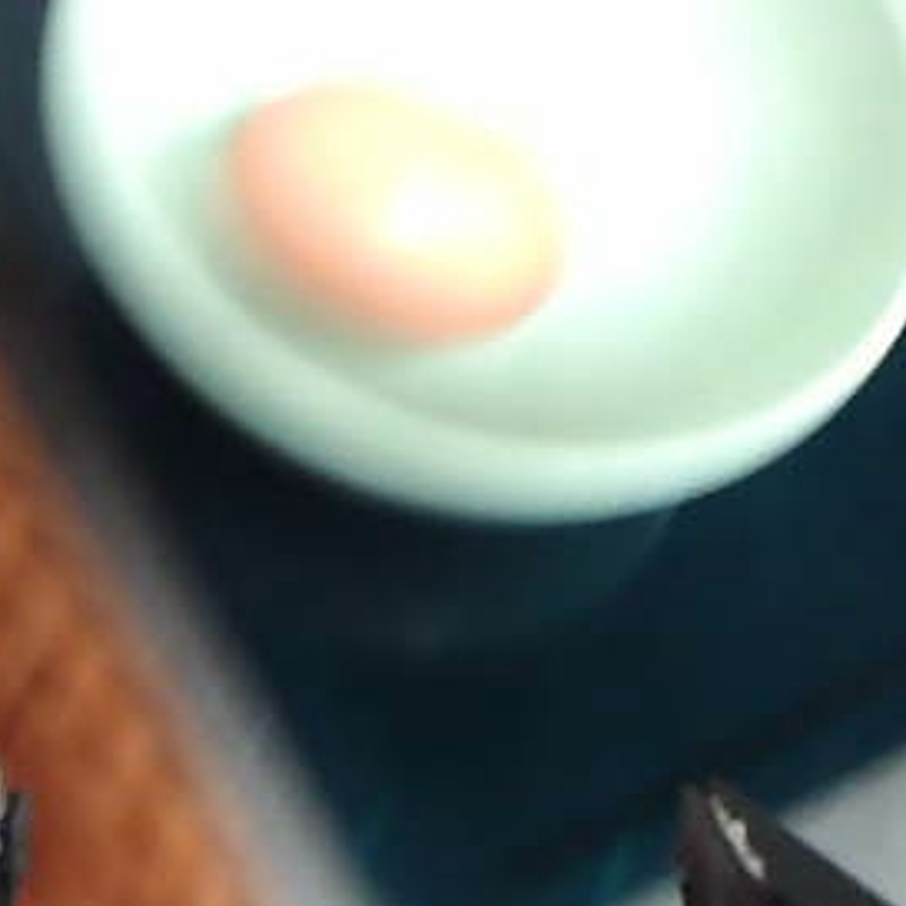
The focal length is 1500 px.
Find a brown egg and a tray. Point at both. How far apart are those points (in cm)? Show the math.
Brown egg: pixel (409, 224), depth: about 25.4 cm
Tray: pixel (499, 698), depth: about 26.3 cm
Gap in the image plane: about 8.3 cm
Depth gap = 26.3 - 25.4 = 0.9 cm
Distance = sqrt(gap in the image plane^2 + depth gap^2) = sqrt(8.3^2 + 0.9^2) = 8.3 cm
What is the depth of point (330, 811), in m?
0.25
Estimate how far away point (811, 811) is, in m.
0.27
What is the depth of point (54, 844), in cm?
19.7
